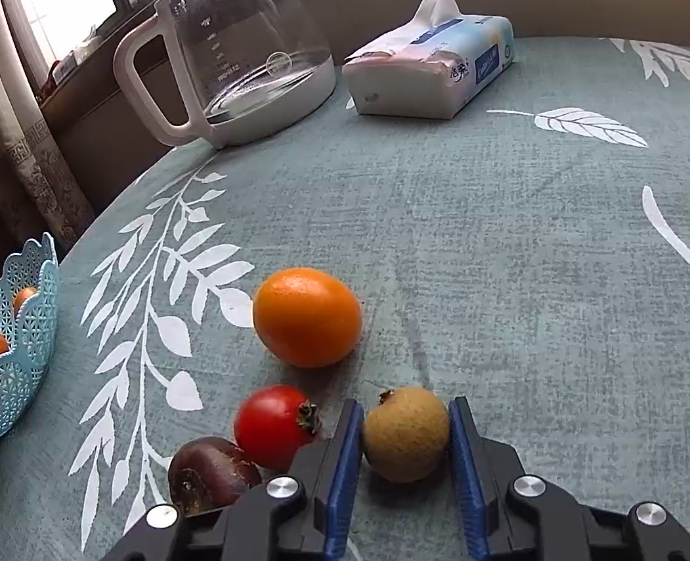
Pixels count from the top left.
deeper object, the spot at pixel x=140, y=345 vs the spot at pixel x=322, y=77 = spot at pixel x=322, y=77
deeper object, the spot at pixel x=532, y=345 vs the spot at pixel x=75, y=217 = spot at pixel x=75, y=217
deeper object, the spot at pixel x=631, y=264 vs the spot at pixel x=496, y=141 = spot at pixel x=496, y=141
